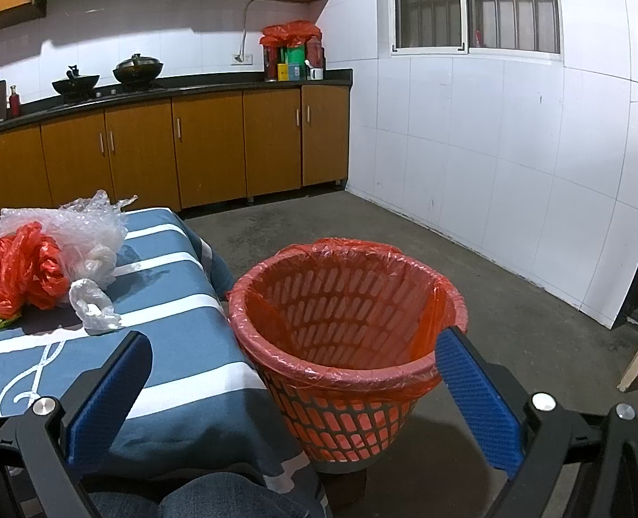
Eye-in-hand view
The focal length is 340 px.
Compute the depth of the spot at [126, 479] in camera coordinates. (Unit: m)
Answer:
0.23 metres.
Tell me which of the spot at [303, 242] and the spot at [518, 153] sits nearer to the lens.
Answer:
The spot at [518, 153].
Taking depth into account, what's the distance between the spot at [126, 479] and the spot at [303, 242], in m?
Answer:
1.49 metres.
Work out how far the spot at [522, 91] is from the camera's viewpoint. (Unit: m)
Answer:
1.12 metres.
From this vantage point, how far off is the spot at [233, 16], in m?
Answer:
1.96 metres.
